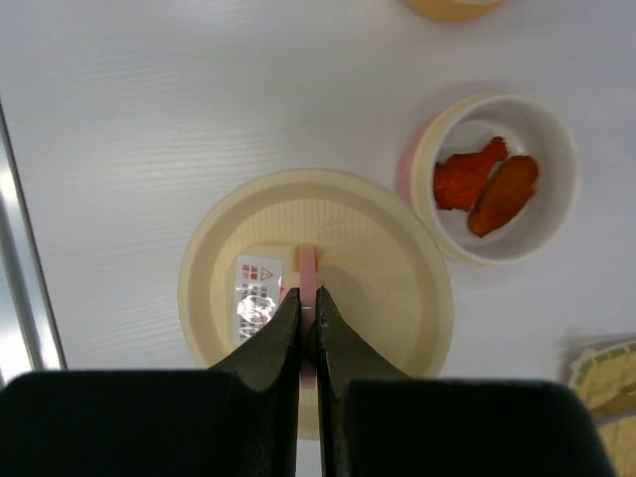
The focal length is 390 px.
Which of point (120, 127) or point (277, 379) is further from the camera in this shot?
point (120, 127)

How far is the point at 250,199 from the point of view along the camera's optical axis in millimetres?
152

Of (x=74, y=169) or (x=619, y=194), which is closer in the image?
(x=74, y=169)

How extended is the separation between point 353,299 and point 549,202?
7.87 inches

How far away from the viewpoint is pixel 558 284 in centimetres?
32.4

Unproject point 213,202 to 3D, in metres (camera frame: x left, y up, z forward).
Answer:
(0.074, 0.028, 0.275)

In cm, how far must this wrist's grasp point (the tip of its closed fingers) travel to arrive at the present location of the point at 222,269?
3.9

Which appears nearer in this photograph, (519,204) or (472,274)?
(519,204)

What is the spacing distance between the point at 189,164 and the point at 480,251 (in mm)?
218

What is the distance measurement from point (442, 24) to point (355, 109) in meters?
0.089

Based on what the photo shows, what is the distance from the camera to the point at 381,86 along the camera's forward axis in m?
0.280

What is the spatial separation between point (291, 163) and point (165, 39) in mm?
116

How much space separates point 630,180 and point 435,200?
0.191 metres

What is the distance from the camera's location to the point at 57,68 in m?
0.249

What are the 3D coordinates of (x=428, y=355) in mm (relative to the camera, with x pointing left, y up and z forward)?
(-44, -45, 154)

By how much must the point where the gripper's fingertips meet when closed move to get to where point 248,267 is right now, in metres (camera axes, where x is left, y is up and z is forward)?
(0.024, 0.010, 0.007)

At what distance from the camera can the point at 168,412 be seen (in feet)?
0.106

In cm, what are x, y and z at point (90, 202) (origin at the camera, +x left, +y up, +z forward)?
(15.5, 2.7, 26.3)

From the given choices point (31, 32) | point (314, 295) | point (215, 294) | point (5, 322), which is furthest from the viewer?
point (5, 322)

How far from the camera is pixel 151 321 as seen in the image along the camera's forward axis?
0.281 metres

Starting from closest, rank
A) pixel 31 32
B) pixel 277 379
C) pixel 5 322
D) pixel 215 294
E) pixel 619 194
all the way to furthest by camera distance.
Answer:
1. pixel 277 379
2. pixel 215 294
3. pixel 31 32
4. pixel 5 322
5. pixel 619 194

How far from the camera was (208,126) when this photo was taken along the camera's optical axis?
10.52 inches

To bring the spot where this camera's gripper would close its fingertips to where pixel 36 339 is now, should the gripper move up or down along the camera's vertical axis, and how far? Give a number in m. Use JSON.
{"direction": "down", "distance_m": 0.048}

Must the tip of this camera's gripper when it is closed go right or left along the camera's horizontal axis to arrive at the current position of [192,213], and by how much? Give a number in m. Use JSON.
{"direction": "left", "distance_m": 0.085}

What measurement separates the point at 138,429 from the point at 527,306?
350 millimetres

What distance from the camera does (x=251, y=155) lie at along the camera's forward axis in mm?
274

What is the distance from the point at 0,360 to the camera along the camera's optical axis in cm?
26.9
